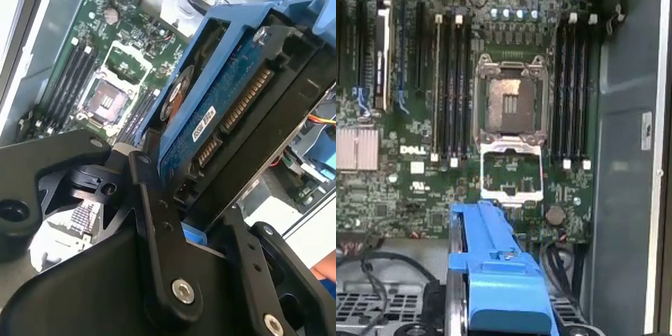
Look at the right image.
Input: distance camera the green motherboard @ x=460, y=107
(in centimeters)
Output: 46.2 cm
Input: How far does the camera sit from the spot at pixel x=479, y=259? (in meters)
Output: 0.131 m
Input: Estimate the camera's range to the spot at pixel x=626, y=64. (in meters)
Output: 0.428 m
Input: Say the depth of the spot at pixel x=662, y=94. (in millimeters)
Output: 342 mm
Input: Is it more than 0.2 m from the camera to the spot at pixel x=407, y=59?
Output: yes
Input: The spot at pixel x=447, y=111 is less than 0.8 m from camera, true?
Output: yes
